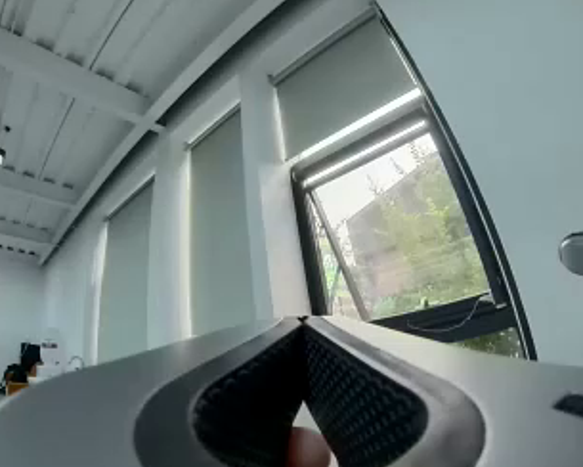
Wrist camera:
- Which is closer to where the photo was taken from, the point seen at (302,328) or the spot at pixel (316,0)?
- the point seen at (302,328)
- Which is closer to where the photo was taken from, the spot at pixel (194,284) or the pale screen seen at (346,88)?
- the pale screen seen at (346,88)
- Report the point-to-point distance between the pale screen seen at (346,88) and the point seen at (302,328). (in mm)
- approx. 1351 millimeters
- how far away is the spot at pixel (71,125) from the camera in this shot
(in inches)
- approx. 80.6 inches
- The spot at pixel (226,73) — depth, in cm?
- approx. 157.7 centimeters
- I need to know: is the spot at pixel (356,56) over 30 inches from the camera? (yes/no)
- yes
